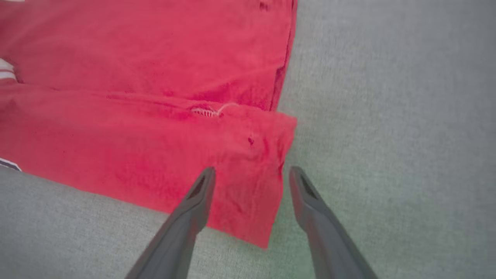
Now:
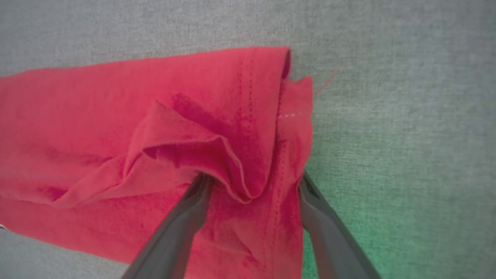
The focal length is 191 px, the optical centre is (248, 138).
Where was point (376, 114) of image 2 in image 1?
[329, 134]
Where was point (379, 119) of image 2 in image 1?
[330, 137]
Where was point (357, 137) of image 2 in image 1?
[317, 145]
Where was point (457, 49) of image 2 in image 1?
[373, 109]
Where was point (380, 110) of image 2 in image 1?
[331, 132]
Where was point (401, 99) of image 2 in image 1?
[342, 128]
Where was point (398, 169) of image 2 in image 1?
[337, 166]
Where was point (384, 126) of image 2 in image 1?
[332, 141]
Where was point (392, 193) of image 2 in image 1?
[333, 180]
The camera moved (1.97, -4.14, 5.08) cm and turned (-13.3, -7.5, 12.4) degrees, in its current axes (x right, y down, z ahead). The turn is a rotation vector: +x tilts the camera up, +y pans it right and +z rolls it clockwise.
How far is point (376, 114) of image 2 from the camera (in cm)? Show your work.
Same point in image 1: (329, 134)
Lens distortion: small
With the camera's turn undone = (329, 134) rotated by (13.3, 7.5, -12.4) degrees = (357, 64)
Disparity in y = 64 - 114 = -50 px
Pixels from centre = 64 - 138 = -74 px
Depth = (focal length * move down - pixels from centre * move ahead) / disparity = (191 * (-4.14) - (-74) * 5.08) / (-50) = (-790.74 - (-375.92)) / (-50) = -414.82 / (-50) = 8.3 cm
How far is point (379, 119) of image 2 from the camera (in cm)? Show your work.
Same point in image 1: (330, 137)
Lens distortion: small
With the camera's turn undone = (330, 137) rotated by (13.3, 7.5, -12.4) degrees = (358, 68)
Disparity in y = 68 - 119 = -51 px
Pixels from centre = 68 - 138 = -70 px
Depth = (focal length * move down - pixels from centre * move ahead) / disparity = (191 * (-4.14) - (-70) * 5.08) / (-51) = (-790.74 - (-355.6)) / (-51) = -435.14 / (-51) = 8.5 cm
